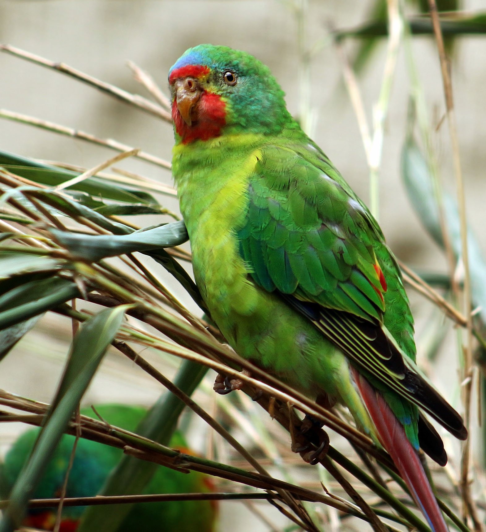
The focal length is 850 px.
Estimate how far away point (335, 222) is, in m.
0.264
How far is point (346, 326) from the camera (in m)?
0.256
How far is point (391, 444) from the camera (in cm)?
24.2
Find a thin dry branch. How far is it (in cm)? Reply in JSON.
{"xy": [149, 85], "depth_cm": 30.9}
